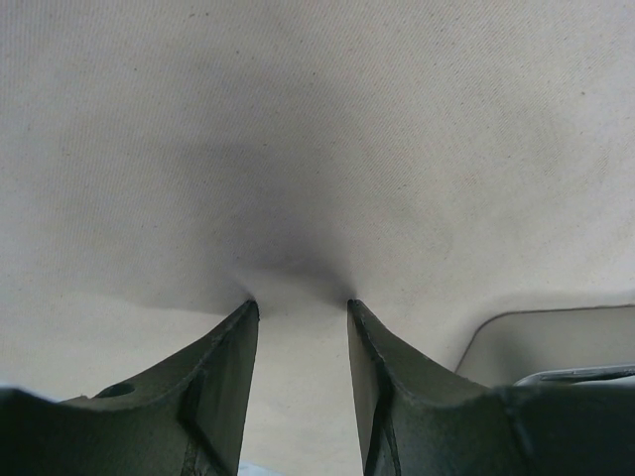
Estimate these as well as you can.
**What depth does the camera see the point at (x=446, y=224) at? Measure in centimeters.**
Maybe 13.1 centimeters.

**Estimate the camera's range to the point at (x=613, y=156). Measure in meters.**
Its depth is about 0.120 meters.

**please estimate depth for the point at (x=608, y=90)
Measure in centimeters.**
Roughly 10.6 centimeters from the viewpoint.

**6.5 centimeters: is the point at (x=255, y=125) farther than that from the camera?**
yes

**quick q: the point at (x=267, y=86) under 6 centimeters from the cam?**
no

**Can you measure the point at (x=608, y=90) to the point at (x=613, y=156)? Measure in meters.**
That's roughly 0.024 meters.

